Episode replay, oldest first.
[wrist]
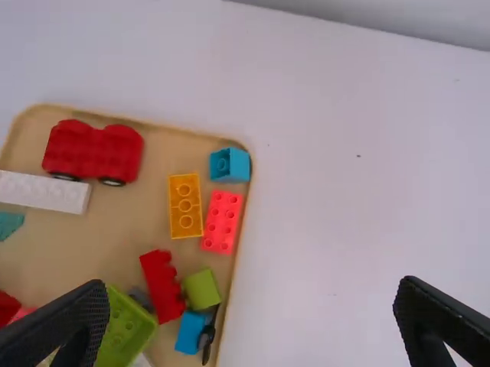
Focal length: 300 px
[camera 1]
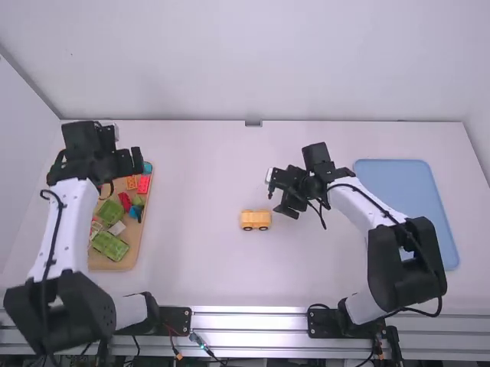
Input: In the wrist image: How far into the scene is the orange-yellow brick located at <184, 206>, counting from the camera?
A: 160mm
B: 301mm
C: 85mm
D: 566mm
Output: B
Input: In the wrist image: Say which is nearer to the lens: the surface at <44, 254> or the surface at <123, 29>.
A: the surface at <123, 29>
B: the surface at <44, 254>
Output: B
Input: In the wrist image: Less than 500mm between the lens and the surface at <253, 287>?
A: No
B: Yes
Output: B
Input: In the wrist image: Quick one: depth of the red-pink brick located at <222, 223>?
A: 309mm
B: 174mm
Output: A
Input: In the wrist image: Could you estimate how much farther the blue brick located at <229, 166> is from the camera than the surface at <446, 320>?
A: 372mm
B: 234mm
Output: B
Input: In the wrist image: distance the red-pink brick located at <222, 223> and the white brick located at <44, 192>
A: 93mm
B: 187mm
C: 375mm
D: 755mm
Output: B
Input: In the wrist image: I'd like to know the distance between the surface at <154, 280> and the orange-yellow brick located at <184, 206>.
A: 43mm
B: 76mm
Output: B
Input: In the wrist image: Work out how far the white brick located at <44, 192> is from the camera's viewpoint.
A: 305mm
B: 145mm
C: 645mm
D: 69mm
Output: A
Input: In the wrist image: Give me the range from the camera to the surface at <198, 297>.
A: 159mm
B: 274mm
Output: B
